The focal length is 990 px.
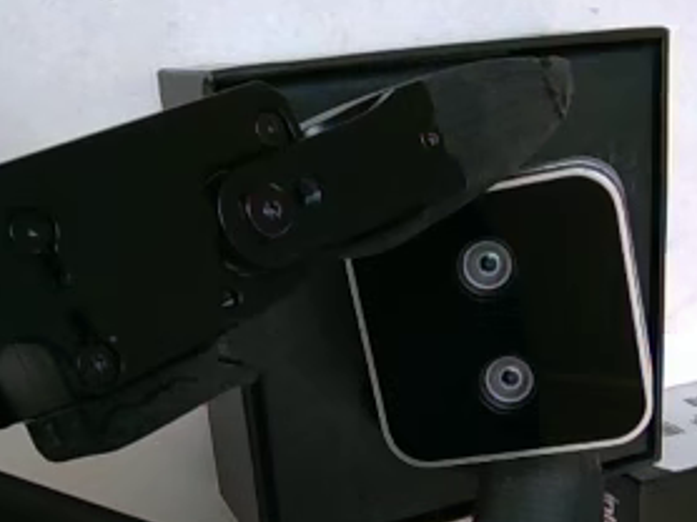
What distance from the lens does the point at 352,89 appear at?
0.161 meters

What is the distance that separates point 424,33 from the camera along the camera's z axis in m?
0.203

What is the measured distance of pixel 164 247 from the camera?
0.290 ft

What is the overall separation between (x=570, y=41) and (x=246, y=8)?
60mm

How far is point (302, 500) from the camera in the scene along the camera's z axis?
170 mm

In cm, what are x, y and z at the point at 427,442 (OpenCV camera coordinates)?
(1.2, 2.7, 14.3)

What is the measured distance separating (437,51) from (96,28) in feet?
0.203

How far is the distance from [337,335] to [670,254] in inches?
4.14

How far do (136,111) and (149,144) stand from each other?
0.334ft

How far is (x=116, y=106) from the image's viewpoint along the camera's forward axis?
185 millimetres

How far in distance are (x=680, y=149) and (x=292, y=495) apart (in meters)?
0.125

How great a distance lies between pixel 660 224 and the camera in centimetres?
18.9

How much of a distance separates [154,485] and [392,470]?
0.178ft

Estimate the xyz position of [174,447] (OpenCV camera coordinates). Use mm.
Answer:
(-36, 38, 200)

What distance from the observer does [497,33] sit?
0.682 feet

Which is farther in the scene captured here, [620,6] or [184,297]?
[620,6]

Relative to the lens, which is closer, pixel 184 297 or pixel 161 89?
pixel 184 297

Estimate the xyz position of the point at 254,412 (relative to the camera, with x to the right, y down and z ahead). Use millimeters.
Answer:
(-16, 26, 165)

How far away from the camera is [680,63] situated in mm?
225

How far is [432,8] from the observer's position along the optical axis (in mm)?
202
